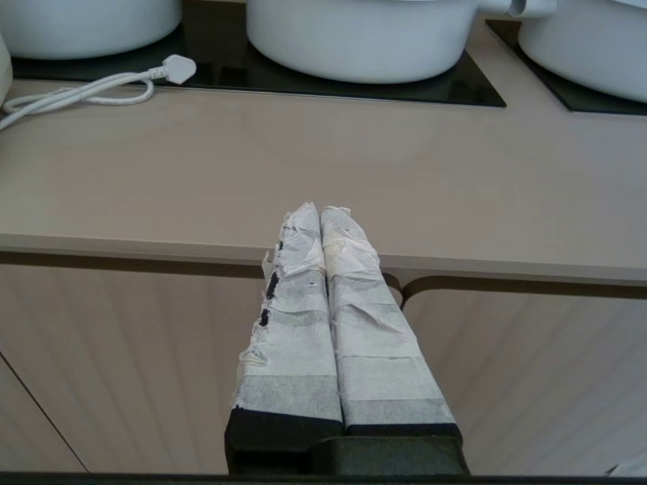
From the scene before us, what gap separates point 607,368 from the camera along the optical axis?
0.49 metres

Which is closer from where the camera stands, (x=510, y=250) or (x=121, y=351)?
(x=510, y=250)

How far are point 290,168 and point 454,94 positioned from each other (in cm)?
27.7

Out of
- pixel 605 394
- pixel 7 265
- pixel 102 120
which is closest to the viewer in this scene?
pixel 7 265

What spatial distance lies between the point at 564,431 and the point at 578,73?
1.561ft

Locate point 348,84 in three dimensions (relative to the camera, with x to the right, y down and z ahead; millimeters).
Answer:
(32, -205, 582)

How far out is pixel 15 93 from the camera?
0.48 m

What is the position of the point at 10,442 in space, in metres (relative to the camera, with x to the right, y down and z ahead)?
(-0.466, 0.298, 0.612)

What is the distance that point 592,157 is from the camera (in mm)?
507

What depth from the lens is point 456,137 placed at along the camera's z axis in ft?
1.68

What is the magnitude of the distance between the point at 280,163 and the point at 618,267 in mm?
306

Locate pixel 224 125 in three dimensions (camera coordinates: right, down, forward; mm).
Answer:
(-108, -128, 480)

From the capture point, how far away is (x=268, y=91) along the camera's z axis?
1.799 ft

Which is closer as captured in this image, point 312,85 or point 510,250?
point 510,250

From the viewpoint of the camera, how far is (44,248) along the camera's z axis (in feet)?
1.14

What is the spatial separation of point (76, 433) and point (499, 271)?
1.949 feet

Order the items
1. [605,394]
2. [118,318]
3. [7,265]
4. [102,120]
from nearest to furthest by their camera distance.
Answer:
[7,265] → [118,318] → [102,120] → [605,394]

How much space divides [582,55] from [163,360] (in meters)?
0.65

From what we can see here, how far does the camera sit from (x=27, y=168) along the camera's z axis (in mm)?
395

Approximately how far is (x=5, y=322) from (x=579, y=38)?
76.6 cm

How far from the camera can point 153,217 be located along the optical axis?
36.5cm

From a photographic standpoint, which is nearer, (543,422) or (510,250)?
(510,250)

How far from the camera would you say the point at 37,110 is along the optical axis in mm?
458
